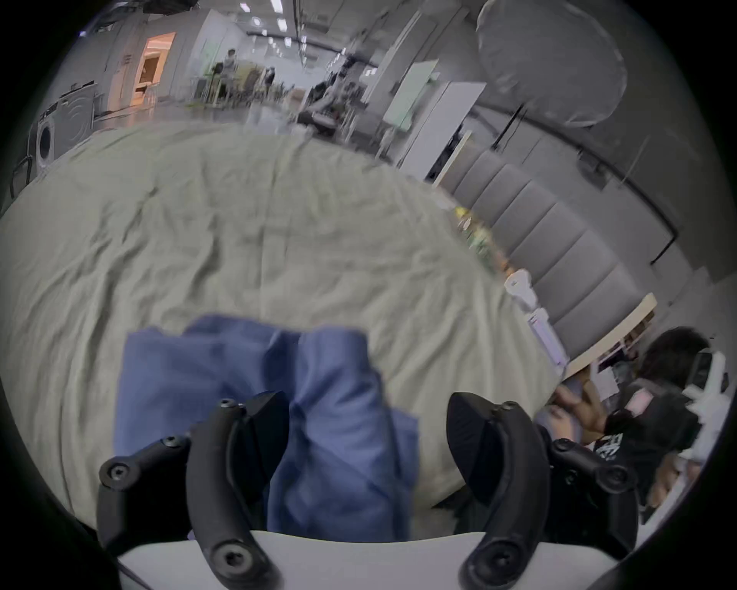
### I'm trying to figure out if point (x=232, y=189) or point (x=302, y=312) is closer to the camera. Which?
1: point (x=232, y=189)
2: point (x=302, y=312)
2

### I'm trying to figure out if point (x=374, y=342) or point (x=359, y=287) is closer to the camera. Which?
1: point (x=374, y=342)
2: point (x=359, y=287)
1

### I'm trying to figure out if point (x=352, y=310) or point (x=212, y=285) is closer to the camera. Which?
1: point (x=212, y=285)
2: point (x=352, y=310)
1

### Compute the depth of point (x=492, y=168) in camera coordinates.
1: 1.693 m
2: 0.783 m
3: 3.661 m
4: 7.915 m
2

